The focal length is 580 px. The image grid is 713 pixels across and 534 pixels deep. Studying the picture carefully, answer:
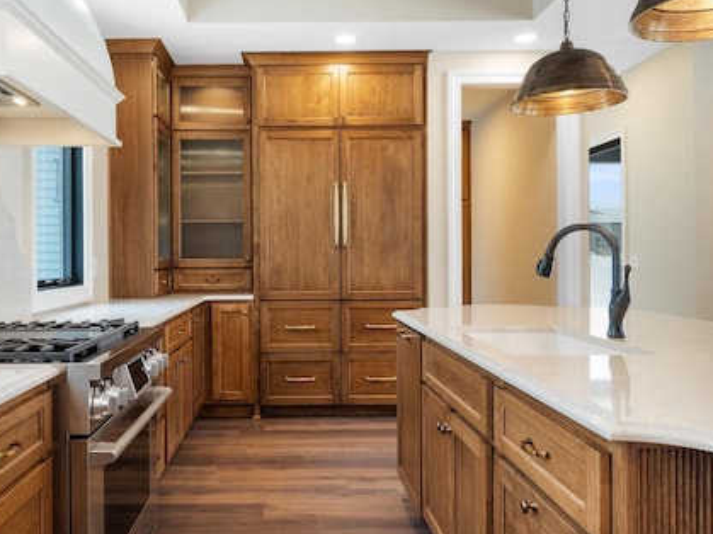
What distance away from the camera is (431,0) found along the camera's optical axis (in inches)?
144

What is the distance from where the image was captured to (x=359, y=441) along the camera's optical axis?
11.8ft

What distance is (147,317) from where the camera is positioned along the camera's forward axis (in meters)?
2.62

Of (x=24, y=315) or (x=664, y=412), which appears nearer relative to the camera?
(x=664, y=412)

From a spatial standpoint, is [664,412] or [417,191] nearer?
[664,412]

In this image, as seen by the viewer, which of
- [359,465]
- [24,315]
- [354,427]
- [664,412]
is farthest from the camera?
[354,427]

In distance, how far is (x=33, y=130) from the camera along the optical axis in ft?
7.06

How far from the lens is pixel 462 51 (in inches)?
165

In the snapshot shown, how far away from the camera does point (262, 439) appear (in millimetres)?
3586

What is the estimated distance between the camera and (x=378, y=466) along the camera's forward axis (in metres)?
3.18

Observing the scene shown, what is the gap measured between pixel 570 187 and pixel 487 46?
121 centimetres

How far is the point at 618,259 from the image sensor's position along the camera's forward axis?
78.3 inches

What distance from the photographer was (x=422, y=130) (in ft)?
13.6

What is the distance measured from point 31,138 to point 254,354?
2.26m

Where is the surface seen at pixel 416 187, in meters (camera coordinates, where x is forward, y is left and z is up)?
(4.15, -0.41, 0.56)

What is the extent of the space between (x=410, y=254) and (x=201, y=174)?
5.44 feet

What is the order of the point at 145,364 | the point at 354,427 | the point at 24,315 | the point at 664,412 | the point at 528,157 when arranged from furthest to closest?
1. the point at 528,157
2. the point at 354,427
3. the point at 24,315
4. the point at 145,364
5. the point at 664,412

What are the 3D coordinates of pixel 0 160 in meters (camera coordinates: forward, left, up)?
(2.21, 1.45, 0.43)

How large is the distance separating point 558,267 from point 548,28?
1.80 m

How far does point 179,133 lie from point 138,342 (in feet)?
8.60

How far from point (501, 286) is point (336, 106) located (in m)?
3.04

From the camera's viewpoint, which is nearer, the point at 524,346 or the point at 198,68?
the point at 524,346

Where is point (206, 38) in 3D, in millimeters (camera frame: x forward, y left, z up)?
(3678, 984, 1504)
